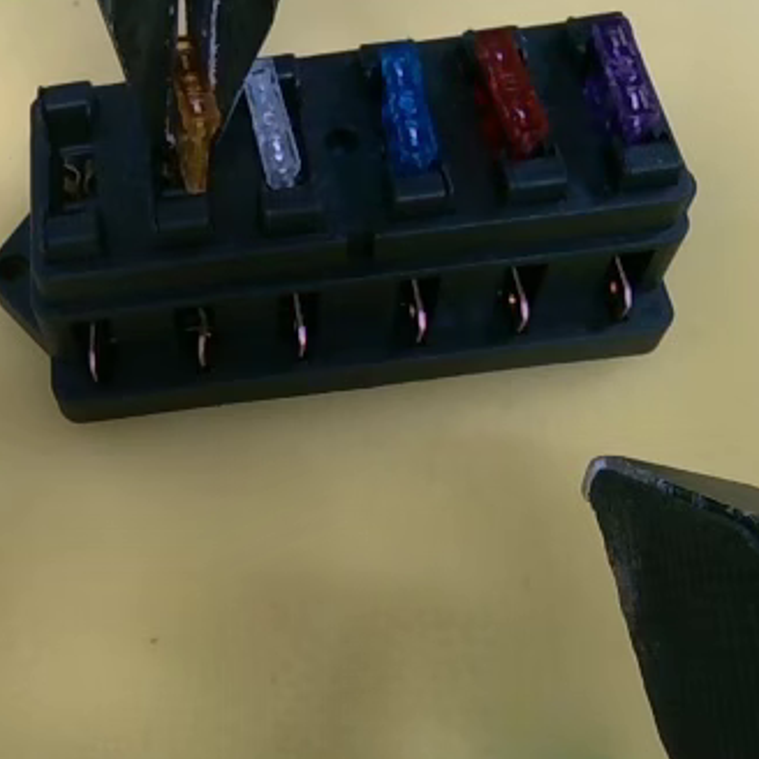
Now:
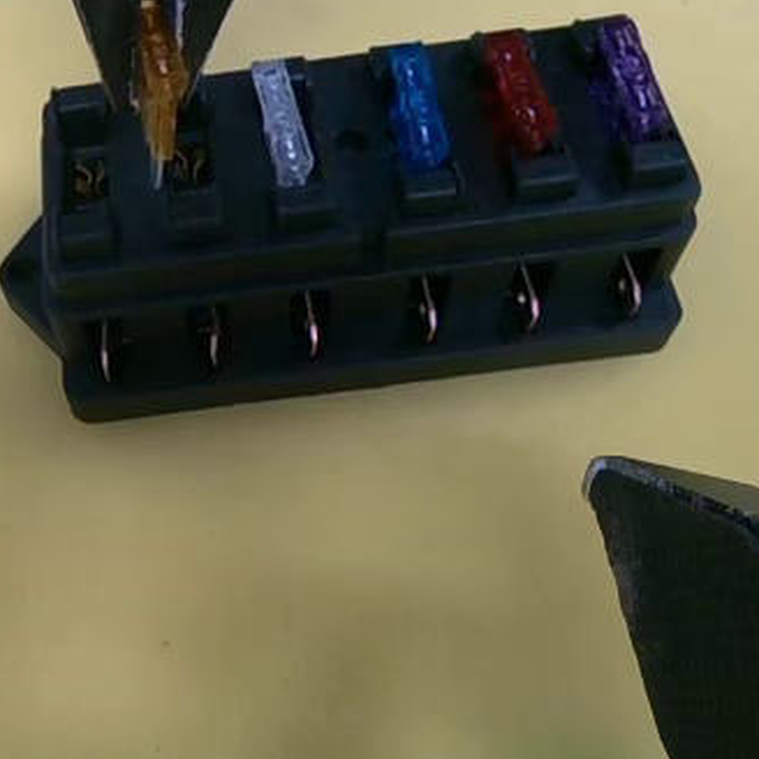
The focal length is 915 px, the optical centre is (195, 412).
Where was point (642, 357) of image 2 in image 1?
[633, 358]
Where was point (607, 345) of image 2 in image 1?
[597, 345]
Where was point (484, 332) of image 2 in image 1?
[474, 333]
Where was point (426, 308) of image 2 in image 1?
[416, 310]
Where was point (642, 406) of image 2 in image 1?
[631, 405]
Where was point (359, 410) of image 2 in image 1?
[350, 410]
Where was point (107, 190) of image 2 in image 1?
[95, 190]
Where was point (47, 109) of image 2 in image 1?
[34, 108]
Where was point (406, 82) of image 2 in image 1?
[395, 82]
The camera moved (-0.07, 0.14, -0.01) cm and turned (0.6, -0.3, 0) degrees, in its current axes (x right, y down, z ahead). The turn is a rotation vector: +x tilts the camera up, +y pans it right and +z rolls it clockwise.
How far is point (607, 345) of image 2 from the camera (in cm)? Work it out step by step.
Match in image 1: (597, 345)
Lens distortion: small
Without the rotation = (597, 345) rotated by (-0.6, 0.3, 0) degrees = (602, 354)
Disparity in y = 354 - 345 = 9 px, too small to triangulate
Depth by eye ≈ 13.9 cm
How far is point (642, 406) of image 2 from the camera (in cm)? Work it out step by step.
Match in image 1: (631, 405)
Lens distortion: small
Without the rotation = (631, 405) rotated by (-0.6, 0.3, 0) degrees = (637, 415)
Disparity in y = 415 - 406 = 9 px, too small to triangulate
Depth by eye ≈ 14.4 cm
